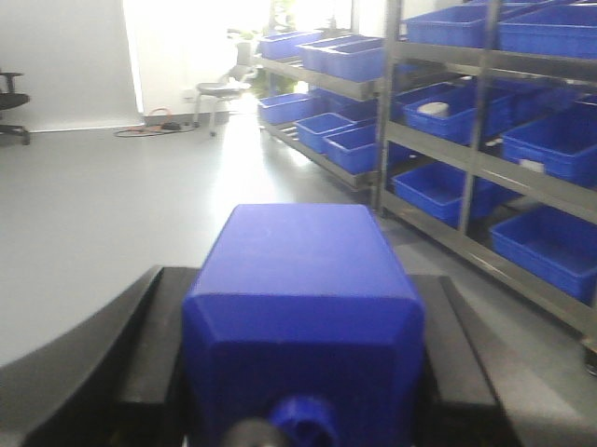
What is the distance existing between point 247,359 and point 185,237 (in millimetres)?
2382

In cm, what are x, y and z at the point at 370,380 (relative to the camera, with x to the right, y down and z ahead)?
(1.3, 2.8, 7.3)

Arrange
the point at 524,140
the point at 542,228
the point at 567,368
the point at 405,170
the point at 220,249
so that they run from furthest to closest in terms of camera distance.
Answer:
the point at 405,170, the point at 542,228, the point at 524,140, the point at 567,368, the point at 220,249

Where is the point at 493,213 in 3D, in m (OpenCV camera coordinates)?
(0.952, 0.056, 2.180)

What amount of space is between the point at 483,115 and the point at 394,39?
0.62m

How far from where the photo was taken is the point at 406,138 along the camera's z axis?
7.630 feet

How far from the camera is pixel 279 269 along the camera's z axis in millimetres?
85

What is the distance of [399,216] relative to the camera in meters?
2.49

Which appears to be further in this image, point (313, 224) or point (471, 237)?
point (471, 237)

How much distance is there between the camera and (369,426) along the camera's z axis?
77 mm

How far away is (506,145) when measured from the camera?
5.775 ft

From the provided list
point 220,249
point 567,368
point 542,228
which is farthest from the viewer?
point 542,228

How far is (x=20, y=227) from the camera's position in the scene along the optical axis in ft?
8.15

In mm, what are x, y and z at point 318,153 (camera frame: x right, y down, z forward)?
(185, -332, 3110)

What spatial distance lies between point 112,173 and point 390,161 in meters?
1.97

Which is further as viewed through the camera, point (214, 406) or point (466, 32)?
point (466, 32)

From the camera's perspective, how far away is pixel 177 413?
0.08 m

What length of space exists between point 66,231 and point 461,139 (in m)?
2.04

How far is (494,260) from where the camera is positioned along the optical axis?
1945 millimetres

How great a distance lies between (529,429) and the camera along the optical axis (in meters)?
0.06

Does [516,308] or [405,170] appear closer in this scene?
[516,308]

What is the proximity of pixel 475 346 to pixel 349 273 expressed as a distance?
25mm
